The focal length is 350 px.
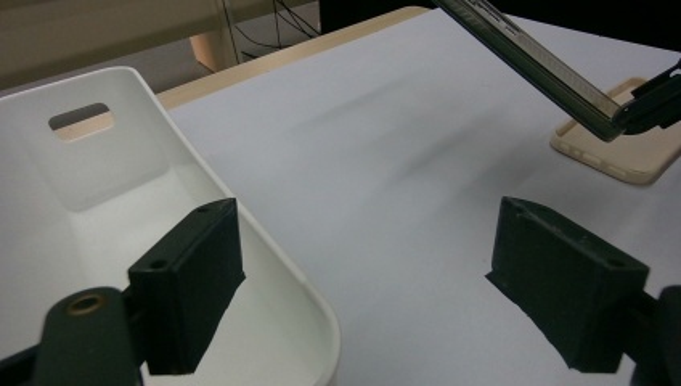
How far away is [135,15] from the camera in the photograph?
1362 millimetres

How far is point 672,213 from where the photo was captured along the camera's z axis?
0.844ft

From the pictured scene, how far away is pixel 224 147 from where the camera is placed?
34.1 centimetres

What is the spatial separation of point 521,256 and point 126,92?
28.9cm

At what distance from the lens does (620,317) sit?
66 millimetres

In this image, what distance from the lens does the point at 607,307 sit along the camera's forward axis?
2.60 inches

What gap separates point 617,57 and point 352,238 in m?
0.436

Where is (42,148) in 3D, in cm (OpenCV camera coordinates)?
(-21.7, -3.2, 25.2)

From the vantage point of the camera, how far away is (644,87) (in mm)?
207

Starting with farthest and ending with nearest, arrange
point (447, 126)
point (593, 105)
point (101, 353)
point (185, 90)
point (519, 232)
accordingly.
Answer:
point (185, 90), point (447, 126), point (593, 105), point (519, 232), point (101, 353)

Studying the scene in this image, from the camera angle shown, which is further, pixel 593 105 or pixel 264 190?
pixel 264 190

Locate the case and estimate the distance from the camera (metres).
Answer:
(625, 156), 0.299 metres

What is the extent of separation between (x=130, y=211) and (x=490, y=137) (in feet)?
1.064

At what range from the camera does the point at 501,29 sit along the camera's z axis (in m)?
0.210

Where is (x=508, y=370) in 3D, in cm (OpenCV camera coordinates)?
(9.0, 9.5, 18.6)

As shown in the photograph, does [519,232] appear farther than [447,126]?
No

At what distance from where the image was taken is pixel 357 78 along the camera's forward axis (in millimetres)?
435

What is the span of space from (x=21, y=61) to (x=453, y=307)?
165.0cm
